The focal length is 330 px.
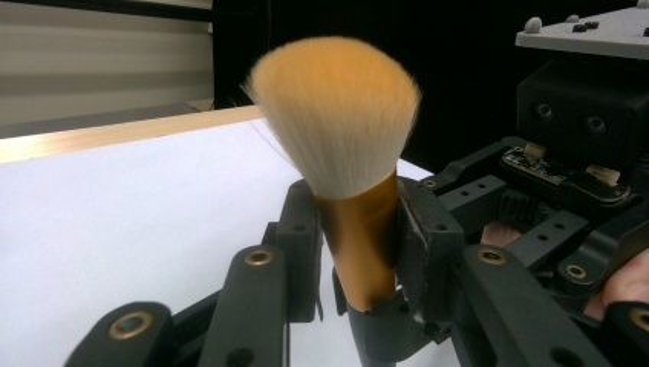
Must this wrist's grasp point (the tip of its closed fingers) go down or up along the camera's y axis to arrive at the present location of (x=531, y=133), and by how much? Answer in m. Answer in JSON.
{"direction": "up", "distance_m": 0.030}

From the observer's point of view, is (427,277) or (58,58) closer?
(427,277)

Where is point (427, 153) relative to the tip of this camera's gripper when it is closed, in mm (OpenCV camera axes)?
(350, -112, 1048)

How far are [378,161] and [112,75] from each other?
1.674 meters

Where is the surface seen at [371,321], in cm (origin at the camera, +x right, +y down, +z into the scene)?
(1.2, 3.7, 8.8)

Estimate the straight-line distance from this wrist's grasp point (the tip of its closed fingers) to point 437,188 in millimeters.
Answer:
60

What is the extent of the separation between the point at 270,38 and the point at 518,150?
143.7 cm

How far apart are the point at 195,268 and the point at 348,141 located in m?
0.226

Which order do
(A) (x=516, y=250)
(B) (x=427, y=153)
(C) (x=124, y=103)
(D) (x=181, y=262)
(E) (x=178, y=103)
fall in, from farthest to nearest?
(E) (x=178, y=103) → (C) (x=124, y=103) → (B) (x=427, y=153) → (D) (x=181, y=262) → (A) (x=516, y=250)

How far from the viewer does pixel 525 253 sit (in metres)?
0.111

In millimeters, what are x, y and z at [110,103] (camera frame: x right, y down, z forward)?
(-942, -354, 1451)

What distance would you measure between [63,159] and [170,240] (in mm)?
175

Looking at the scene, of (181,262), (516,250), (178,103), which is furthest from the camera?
(178,103)

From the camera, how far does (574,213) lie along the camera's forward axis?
13.1cm

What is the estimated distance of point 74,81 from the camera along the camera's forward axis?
1304 millimetres

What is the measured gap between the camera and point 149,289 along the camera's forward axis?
0.763 feet

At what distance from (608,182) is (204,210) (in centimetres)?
29.7

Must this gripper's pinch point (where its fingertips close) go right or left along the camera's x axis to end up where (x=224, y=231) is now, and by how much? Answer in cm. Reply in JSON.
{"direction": "left", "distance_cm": 10.0}

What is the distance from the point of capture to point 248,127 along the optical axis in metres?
0.517

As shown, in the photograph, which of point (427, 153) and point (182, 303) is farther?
point (427, 153)

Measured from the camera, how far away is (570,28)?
133 mm

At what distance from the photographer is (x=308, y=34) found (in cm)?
135.3

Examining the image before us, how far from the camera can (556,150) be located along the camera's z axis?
14.3cm

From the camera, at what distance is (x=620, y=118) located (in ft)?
0.384

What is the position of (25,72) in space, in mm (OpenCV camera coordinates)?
(-1068, -396, 1176)

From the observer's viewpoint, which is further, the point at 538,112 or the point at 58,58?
the point at 58,58

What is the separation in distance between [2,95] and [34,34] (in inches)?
9.56
